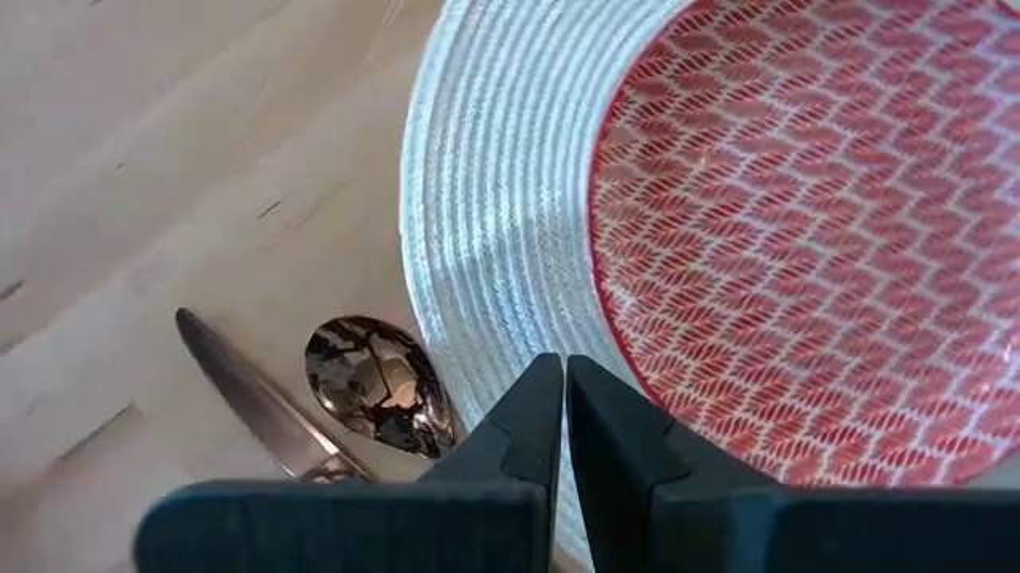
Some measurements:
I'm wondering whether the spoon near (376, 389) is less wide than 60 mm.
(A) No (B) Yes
B

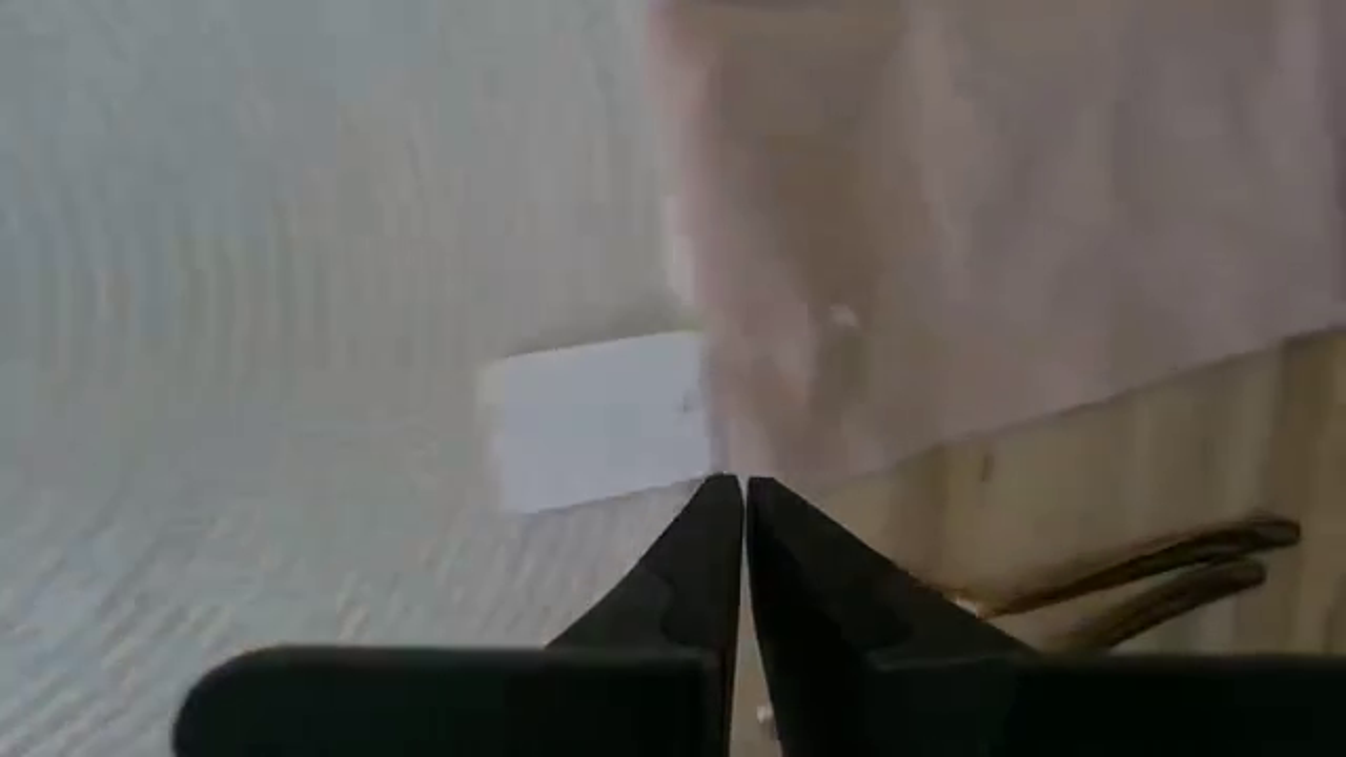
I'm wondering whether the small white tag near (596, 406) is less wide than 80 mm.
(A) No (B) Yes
B

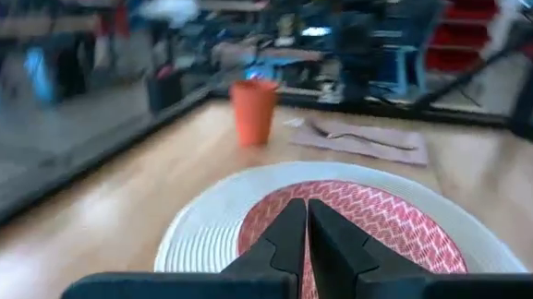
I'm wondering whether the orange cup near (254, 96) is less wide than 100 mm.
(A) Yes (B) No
A

